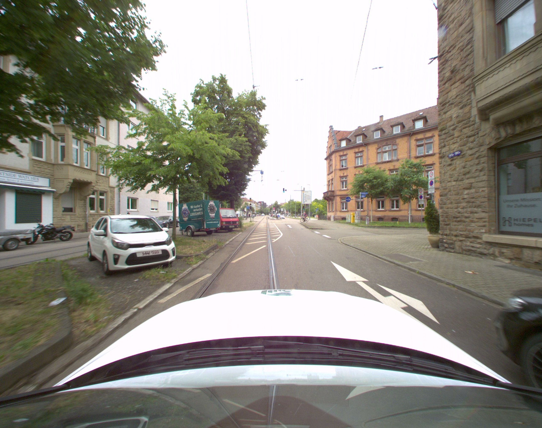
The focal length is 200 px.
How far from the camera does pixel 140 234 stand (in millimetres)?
5521

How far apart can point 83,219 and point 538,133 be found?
25.8m

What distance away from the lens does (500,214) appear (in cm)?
596

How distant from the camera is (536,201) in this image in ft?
16.8

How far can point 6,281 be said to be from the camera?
405 cm

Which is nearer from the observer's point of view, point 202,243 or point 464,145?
point 464,145

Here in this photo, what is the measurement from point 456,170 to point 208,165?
982 cm

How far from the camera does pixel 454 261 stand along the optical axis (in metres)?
5.89

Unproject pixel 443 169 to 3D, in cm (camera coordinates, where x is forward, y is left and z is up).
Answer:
(741, -617, 156)

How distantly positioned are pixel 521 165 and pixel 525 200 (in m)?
7.62

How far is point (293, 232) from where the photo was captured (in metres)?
16.4

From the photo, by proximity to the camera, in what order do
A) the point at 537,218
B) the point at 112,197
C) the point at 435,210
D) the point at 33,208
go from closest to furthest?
the point at 537,218, the point at 435,210, the point at 33,208, the point at 112,197

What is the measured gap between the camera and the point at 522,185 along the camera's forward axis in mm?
10061

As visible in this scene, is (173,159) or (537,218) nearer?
(537,218)

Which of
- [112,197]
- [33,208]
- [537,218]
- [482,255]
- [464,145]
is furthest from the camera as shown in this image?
[112,197]

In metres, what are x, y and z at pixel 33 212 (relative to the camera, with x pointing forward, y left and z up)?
(13.41, 15.95, 0.05)

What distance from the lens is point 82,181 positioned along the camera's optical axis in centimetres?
1597

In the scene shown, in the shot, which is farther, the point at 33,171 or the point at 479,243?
the point at 33,171

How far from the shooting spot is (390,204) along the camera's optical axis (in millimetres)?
30536

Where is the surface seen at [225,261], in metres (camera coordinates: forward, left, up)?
(6.36, 1.56, -1.50)

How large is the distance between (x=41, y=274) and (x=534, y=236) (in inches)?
464

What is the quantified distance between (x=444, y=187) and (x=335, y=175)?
98.9 ft

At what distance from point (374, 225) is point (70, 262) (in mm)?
22136
